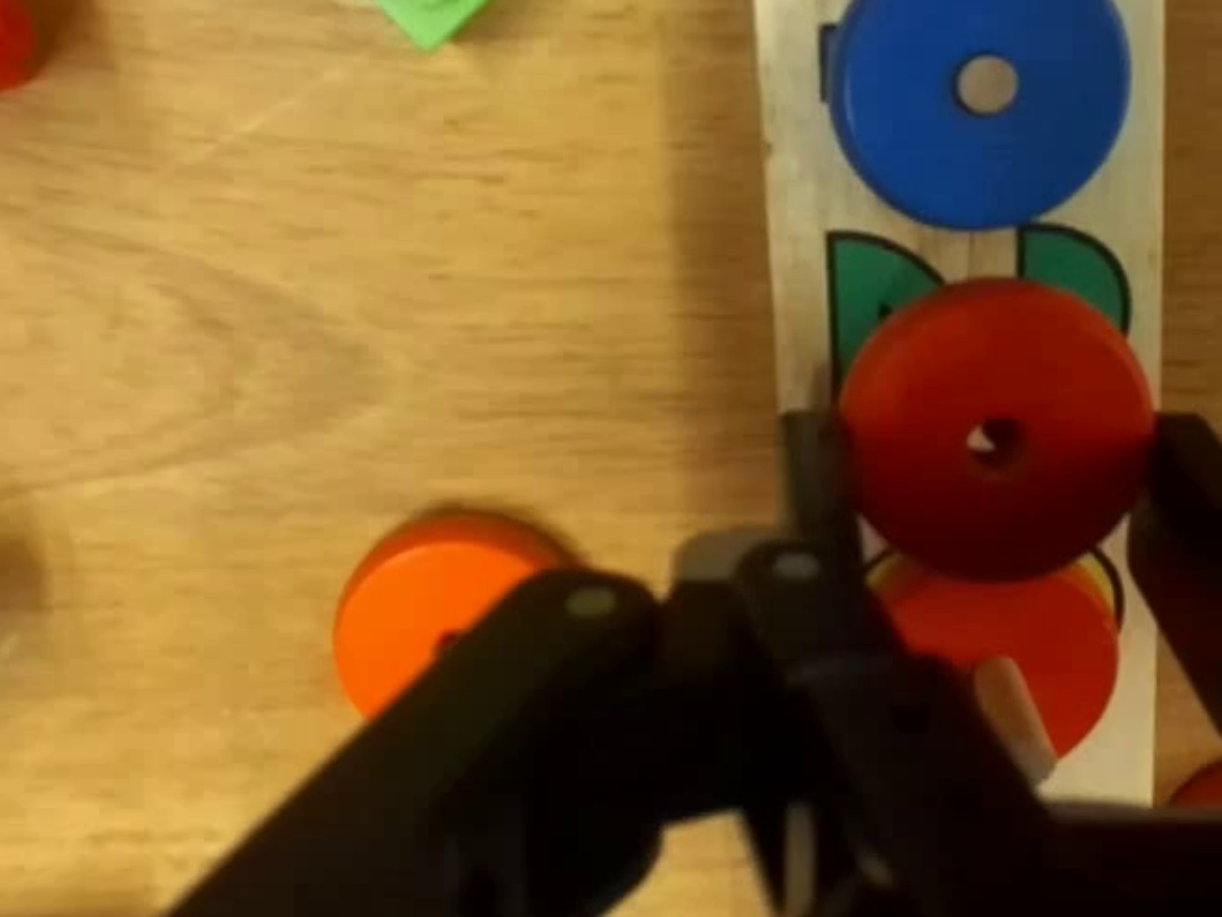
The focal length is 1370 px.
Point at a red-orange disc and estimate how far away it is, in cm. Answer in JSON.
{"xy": [996, 392], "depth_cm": 16.0}
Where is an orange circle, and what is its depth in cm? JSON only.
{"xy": [448, 564], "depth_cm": 20.0}
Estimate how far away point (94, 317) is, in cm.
19.5
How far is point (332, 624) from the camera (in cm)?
21.0
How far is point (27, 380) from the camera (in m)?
0.20
